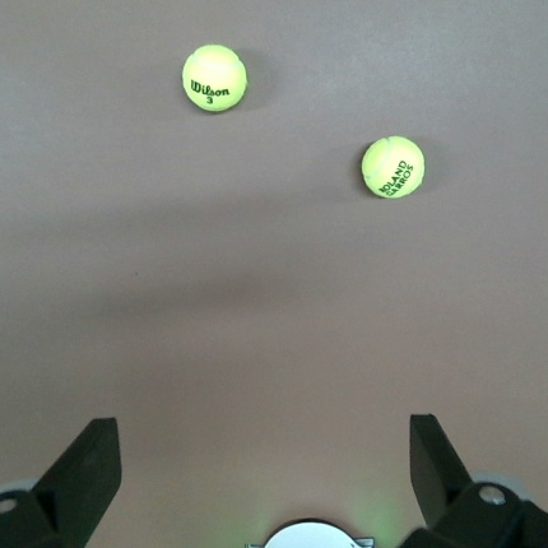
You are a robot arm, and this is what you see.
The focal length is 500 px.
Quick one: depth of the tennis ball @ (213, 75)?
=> 50.5 centimetres
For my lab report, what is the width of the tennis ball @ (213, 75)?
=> 6.7 centimetres
